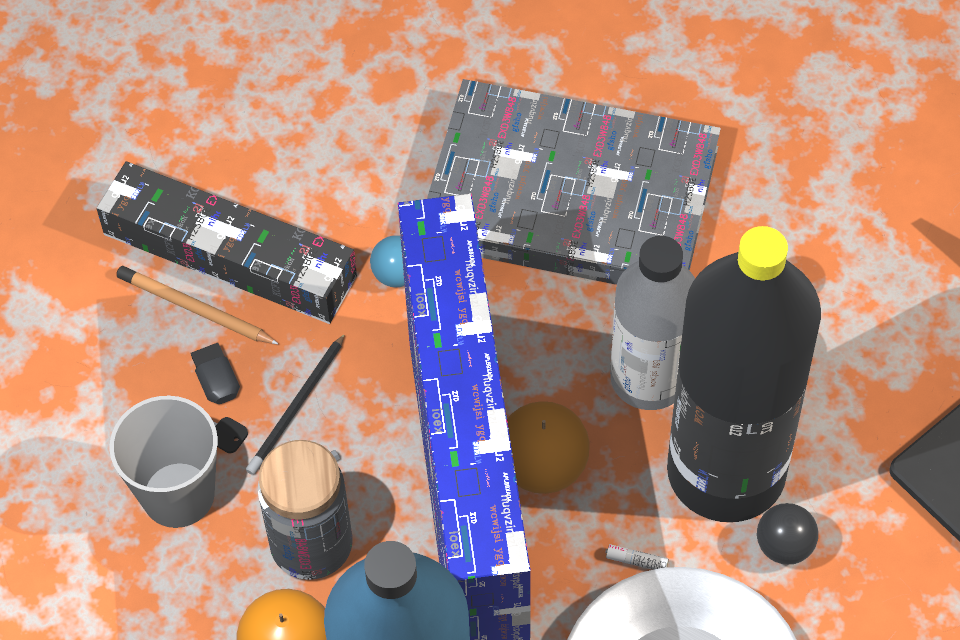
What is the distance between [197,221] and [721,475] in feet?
1.482

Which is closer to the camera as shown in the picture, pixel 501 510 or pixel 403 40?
pixel 501 510

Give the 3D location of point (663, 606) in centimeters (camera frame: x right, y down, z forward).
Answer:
(13.0, 20.3, 169.9)

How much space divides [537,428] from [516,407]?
0.264 ft

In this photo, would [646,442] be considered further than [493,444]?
Yes

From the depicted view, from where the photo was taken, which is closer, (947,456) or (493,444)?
(493,444)

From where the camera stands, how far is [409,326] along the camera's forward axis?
174.6cm

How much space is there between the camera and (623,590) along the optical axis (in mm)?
1693

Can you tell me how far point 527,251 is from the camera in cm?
183.2

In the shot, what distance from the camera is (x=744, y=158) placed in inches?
74.73

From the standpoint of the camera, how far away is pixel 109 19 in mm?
1976

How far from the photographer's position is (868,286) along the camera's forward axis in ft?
6.031

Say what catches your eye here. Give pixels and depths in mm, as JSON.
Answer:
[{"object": "book", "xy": [573, 179], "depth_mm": 1859}, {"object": "ball", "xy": [388, 262], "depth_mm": 1813}]

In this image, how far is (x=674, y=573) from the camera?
169.8 centimetres

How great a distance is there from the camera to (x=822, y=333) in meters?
1.818

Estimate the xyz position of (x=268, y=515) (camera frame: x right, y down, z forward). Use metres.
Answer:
(-0.145, 0.134, 1.647)

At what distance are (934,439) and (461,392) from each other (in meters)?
0.396

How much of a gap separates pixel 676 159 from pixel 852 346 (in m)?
0.201
